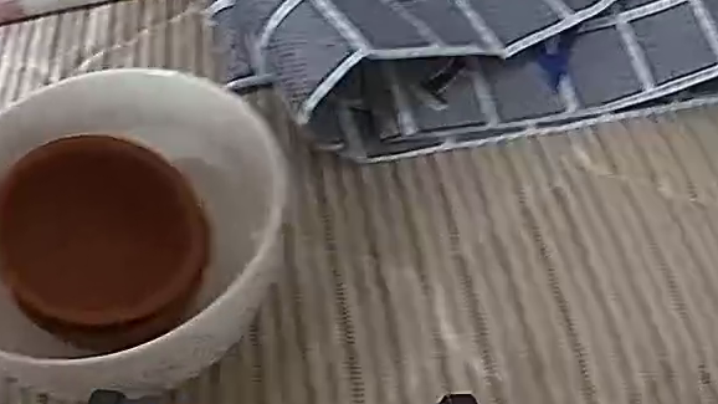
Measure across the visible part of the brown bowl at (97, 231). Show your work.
Actual size ≈ 6.5 cm
Edge pixels: (10, 290), (190, 187)
Size in the image = √((190 − 10)² + (290 − 187)²) = 207 px
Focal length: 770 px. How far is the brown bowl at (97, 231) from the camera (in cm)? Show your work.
Depth = focal length × actual size ÷ size in the image = 770 × 6.5 ÷ 207 = 24.2 cm
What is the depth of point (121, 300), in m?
0.22
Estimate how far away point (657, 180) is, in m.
0.28
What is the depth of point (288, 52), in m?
0.27
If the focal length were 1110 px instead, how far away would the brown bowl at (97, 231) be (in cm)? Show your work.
Depth = focal length × actual size ÷ size in the image = 1110 × 6.5 ÷ 207 = 34.9 cm
